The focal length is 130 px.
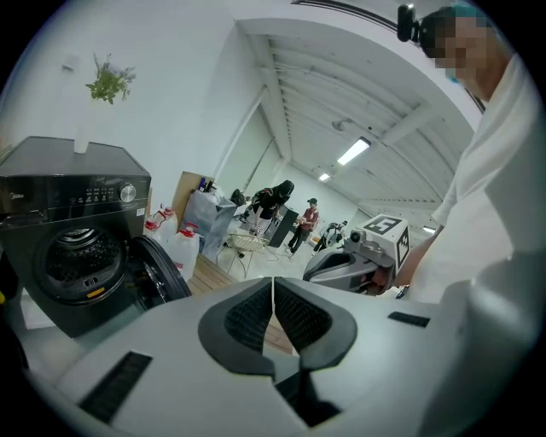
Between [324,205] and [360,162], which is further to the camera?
[324,205]

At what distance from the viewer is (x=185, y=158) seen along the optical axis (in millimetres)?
1207

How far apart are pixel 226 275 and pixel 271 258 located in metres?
1.297

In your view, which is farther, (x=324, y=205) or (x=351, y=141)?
(x=324, y=205)

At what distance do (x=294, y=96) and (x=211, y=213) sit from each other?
2386 mm

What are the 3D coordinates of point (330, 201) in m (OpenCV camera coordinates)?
(2.283, -0.570, 4.767)

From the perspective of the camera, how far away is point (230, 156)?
222.5 centimetres

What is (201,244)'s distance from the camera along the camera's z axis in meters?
1.571

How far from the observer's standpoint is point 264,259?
2.453 metres

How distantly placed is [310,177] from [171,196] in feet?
15.351

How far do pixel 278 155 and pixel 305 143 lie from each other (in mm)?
1483

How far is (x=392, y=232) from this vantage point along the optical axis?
15.8 cm

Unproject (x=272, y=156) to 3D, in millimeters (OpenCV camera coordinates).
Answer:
(15, -2051, 4179)

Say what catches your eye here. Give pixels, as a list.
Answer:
- machine (73,248)

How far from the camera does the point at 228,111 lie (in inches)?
52.71

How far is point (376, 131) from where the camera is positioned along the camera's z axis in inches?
56.74

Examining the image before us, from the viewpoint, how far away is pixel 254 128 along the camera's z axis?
2354 millimetres

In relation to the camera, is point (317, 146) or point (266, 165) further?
point (266, 165)
